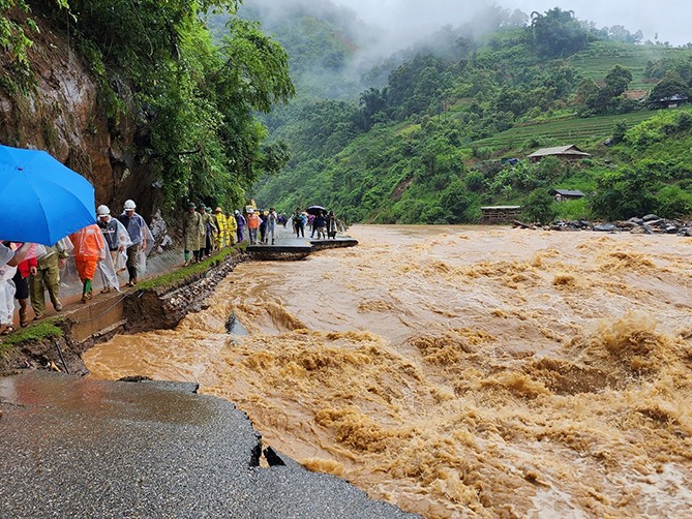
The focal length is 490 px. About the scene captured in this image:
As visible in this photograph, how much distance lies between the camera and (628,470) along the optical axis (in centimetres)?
450

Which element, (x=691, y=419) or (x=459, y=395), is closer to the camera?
(x=691, y=419)

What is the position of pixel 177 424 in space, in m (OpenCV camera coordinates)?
(-1.32, 1.29, 3.80)

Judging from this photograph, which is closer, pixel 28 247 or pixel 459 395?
pixel 28 247

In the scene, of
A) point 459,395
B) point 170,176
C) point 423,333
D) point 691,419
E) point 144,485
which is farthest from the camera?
point 170,176

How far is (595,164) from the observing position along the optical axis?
162ft

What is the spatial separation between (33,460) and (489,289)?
10843mm

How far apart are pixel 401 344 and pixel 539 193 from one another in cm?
4027

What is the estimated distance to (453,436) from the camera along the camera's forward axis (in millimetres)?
4868

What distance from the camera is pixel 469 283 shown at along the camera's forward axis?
43.0 feet

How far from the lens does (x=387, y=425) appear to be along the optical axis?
5325 mm

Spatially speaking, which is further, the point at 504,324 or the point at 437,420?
the point at 504,324

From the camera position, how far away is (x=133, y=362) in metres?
7.04

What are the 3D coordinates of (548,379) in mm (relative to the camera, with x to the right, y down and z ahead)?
(2900, 1724, 6964)

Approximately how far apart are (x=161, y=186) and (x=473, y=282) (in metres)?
8.78

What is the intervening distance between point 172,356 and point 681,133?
5486 cm

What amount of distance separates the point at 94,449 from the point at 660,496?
450 cm

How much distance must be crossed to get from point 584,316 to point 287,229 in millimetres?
30681

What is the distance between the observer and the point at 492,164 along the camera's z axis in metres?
56.2

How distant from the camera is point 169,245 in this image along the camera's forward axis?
14.8 meters

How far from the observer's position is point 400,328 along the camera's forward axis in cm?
941

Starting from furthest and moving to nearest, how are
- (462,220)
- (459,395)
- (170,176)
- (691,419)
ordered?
(462,220)
(170,176)
(459,395)
(691,419)

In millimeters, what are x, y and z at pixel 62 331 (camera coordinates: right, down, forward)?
(-3686, 936, 6324)
